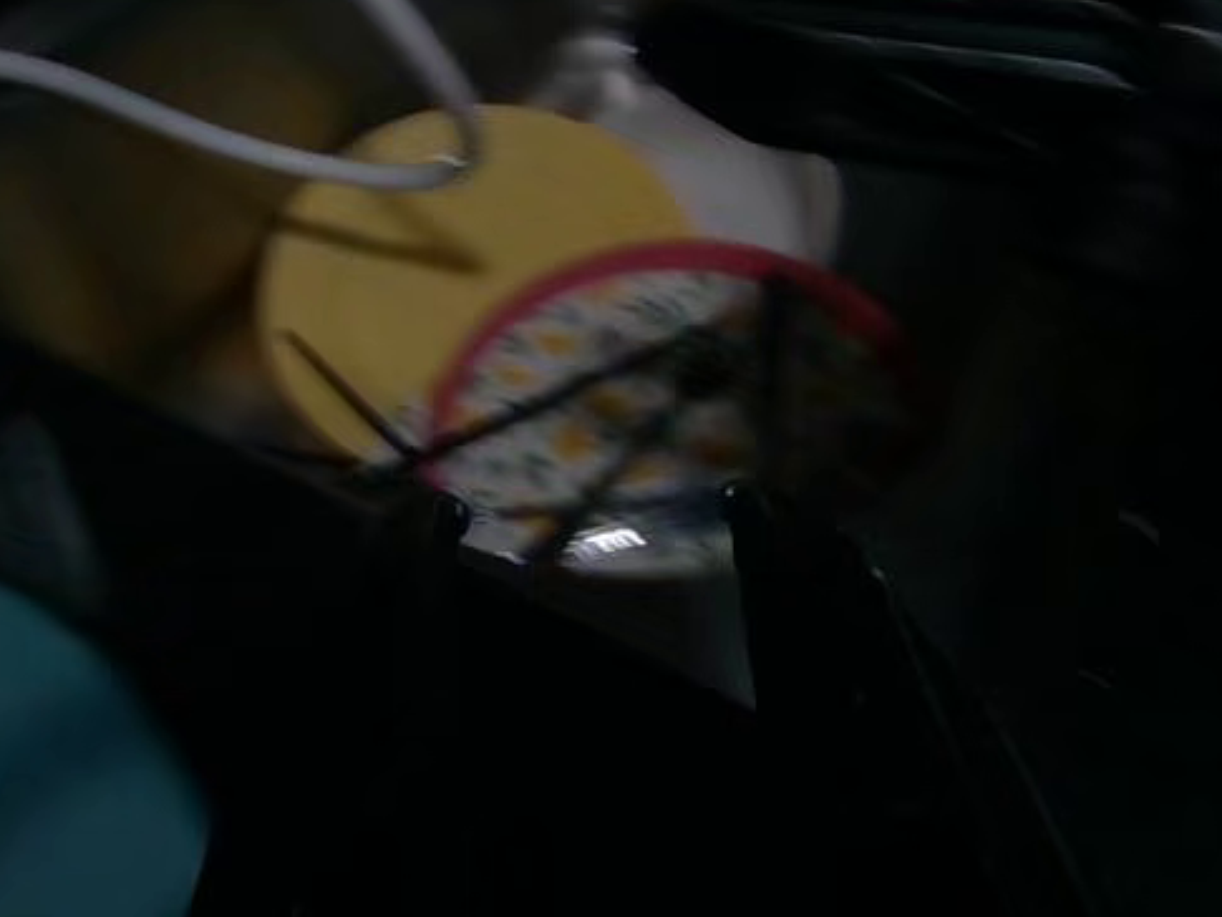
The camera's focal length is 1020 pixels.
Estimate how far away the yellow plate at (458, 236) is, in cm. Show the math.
Actual size ≈ 20.5 cm
Edges: (270, 366), (608, 133)
Size in pixels = √((608 − 270)² + (366 − 133)²) = 411 px
Distance = focal length × actual size / size in pixels = 1020 × 20.5 / 411 = 50.9 cm
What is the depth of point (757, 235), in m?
0.502
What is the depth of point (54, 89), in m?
0.371
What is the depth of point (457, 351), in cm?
45.0
